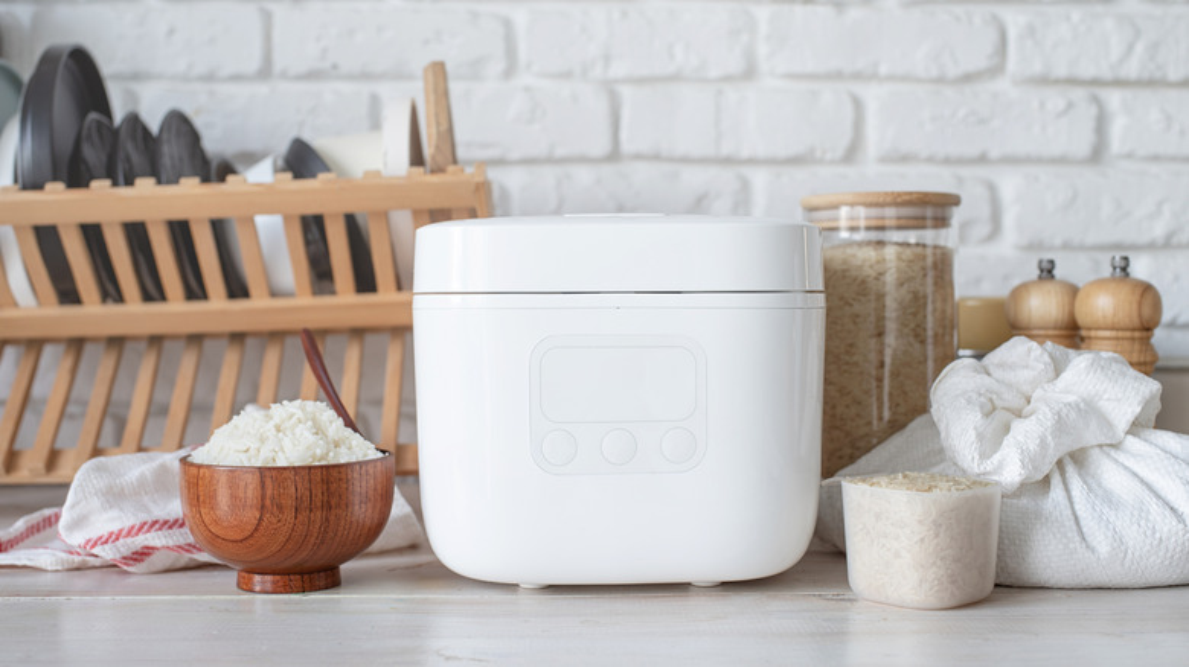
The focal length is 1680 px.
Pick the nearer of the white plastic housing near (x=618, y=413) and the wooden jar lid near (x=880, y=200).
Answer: The white plastic housing
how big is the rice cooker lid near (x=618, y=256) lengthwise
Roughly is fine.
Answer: 9 in
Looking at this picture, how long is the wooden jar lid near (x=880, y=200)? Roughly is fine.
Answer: 4 in
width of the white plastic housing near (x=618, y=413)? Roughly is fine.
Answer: 9 in
